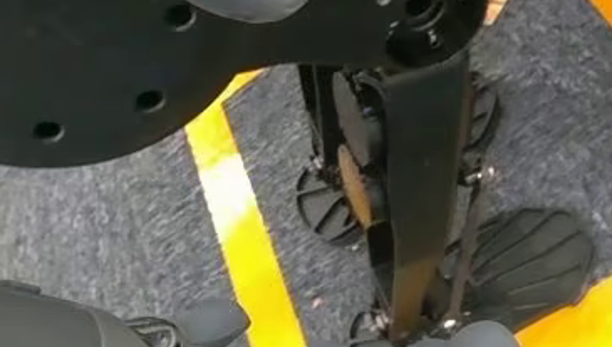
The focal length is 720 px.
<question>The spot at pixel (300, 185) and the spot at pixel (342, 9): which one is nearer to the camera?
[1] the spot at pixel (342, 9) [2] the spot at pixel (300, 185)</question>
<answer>[1]</answer>
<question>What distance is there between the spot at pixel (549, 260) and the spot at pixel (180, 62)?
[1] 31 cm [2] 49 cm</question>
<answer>[2]</answer>
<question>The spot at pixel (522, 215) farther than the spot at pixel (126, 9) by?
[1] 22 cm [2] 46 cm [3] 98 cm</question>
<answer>[2]</answer>
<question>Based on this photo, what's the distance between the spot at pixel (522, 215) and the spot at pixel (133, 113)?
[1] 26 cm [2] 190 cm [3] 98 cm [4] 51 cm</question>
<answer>[4]</answer>
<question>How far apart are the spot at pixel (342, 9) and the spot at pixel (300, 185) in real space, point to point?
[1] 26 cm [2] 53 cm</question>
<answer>[2]</answer>
